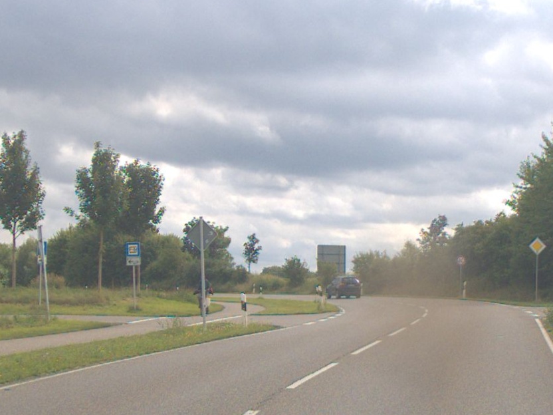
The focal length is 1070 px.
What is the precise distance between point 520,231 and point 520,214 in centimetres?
139

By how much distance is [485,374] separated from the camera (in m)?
14.7

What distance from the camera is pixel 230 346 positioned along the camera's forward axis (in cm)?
2173

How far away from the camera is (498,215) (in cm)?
7632

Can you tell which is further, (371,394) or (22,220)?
(22,220)

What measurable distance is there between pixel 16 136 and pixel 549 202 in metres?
27.1

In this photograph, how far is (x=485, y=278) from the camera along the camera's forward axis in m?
72.0

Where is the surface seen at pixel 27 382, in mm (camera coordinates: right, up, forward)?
(-3273, -2189, 14109)

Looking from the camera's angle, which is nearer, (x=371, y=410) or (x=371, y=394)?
(x=371, y=410)

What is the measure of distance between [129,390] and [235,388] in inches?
51.4

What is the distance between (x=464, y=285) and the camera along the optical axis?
65.5 meters

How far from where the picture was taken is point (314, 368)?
1618 cm

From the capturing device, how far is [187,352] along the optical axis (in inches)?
778

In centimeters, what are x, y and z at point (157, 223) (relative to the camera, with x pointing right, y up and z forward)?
(-628, -80, 5682)

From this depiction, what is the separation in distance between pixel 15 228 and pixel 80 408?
4206 centimetres

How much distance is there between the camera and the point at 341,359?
58.4 ft

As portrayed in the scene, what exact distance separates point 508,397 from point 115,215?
3910 centimetres

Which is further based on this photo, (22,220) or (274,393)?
(22,220)

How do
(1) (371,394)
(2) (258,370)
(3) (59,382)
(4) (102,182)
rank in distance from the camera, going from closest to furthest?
(1) (371,394)
(3) (59,382)
(2) (258,370)
(4) (102,182)

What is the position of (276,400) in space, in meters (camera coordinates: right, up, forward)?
(0.00, -2.09, 12.17)

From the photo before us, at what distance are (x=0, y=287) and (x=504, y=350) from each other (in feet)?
121

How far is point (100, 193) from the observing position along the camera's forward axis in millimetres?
49538

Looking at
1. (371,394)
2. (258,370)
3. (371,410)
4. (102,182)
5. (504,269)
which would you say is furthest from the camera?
(504,269)
